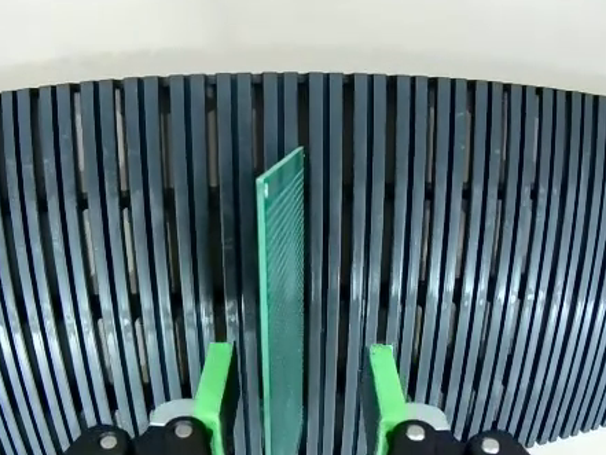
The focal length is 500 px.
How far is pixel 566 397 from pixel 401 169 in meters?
0.15

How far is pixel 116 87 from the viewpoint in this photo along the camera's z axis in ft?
0.53

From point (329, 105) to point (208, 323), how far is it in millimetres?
92

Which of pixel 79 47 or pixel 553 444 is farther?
pixel 553 444

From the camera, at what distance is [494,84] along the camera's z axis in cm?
17.5

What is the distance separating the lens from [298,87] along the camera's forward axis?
169mm

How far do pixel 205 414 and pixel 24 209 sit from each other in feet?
0.36

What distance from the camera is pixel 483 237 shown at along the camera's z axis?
190 mm

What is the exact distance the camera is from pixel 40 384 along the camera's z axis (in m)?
0.18

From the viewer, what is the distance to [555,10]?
0.619 ft

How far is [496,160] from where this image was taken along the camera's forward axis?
181 millimetres

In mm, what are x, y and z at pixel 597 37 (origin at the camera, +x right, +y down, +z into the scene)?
(139, -90, 194)

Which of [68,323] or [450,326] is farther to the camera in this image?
[450,326]

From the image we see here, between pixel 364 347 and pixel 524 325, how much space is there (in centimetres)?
7.5

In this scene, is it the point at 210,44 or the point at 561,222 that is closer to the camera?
the point at 210,44

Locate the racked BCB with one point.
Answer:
(282,292)

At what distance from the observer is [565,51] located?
19.4 cm

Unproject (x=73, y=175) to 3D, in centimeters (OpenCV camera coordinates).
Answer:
(-8.1, -1.9, 16.1)
